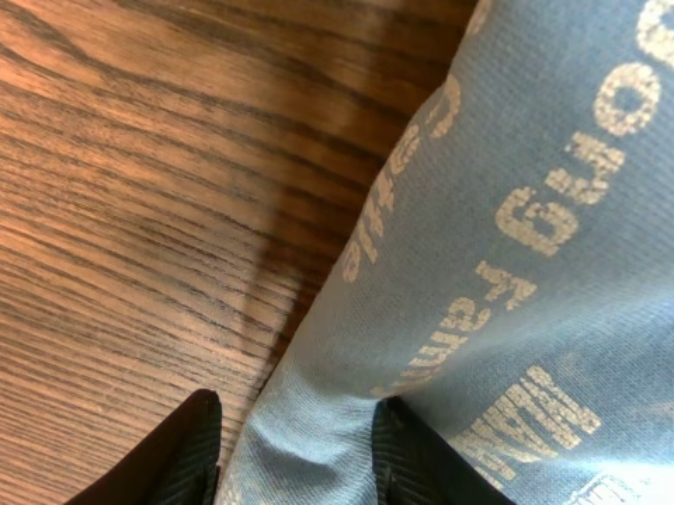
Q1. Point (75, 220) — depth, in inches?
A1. Approximately 3.9 inches.

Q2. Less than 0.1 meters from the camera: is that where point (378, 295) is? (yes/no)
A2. Yes

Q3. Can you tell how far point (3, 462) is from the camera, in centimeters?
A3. It's 12.7 centimeters away.

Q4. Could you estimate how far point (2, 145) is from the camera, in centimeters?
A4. About 9.4 centimeters.

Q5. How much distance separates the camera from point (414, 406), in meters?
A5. 0.095 meters from the camera.

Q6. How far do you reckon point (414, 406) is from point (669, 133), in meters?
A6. The distance is about 0.063 meters.

